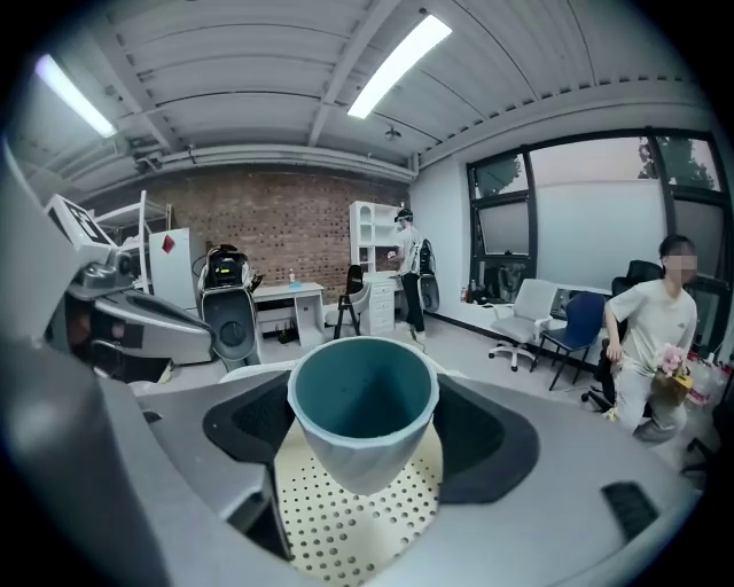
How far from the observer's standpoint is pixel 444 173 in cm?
230.1

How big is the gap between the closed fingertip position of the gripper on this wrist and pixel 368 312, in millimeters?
2203

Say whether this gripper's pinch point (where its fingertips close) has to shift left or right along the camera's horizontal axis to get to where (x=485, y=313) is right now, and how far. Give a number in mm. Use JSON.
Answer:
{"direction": "right", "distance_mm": 1610}

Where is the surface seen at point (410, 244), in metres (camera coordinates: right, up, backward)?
(0.519, 0.558, -2.003)

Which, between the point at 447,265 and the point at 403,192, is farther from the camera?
the point at 403,192

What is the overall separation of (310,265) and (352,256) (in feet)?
2.178

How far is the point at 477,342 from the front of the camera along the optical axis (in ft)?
6.328

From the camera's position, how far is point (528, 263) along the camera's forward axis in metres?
1.722

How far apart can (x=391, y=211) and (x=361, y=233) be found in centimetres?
67.7

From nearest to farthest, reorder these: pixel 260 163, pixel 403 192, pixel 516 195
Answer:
pixel 516 195 → pixel 260 163 → pixel 403 192

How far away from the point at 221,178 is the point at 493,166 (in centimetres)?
383.2

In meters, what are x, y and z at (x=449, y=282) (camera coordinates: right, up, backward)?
(1.281, 0.137, -2.549)

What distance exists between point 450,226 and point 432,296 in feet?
3.915

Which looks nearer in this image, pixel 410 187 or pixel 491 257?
pixel 491 257

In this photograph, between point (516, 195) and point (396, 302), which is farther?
point (396, 302)

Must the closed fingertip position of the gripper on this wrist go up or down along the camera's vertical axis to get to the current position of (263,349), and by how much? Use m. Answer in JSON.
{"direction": "down", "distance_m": 0.689}

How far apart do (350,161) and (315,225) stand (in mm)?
1084

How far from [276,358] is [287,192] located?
222.3cm

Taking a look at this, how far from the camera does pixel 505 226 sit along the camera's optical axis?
6.331ft

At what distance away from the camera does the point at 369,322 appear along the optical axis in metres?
2.313

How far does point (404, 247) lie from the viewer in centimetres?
204.4

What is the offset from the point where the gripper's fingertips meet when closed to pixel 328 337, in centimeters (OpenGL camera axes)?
(-50.4, -57.1, -216.3)

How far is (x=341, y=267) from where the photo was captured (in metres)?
2.694

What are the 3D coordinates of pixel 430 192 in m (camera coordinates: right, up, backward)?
(1.083, 1.682, -2.607)

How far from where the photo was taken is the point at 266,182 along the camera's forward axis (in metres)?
2.007

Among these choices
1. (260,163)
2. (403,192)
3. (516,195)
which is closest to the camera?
(516,195)

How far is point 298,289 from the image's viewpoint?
80.79 inches
